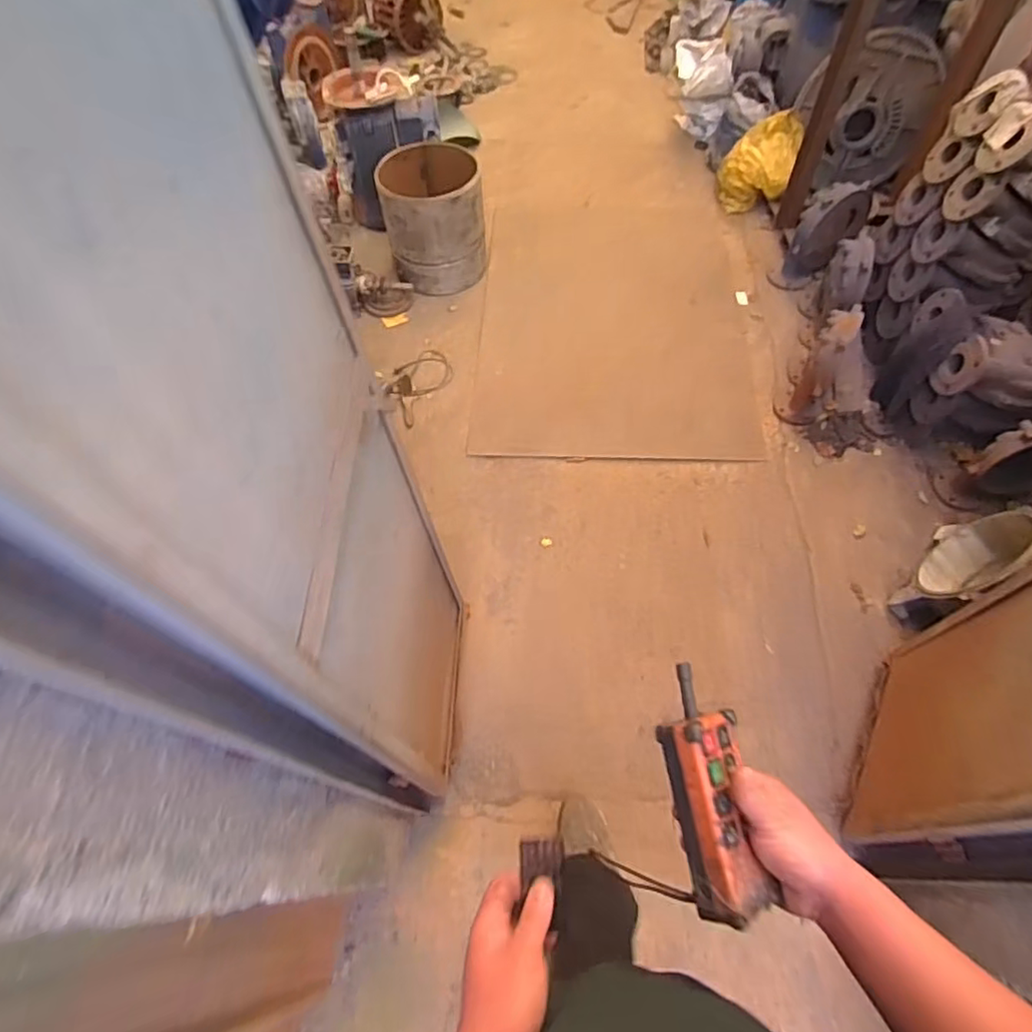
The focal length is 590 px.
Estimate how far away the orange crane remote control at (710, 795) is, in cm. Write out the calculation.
Edge pixels: (676, 665), (744, 928)
Physical size parallel to the image plane ≈ 24.3 cm
Size in pixels = sqrt((744 - 676)^2 + (928 - 665)^2) = 272 px
Distance = focal length * physical size / size in pixels = 590 * 24.3 / 272 = 52.7 cm
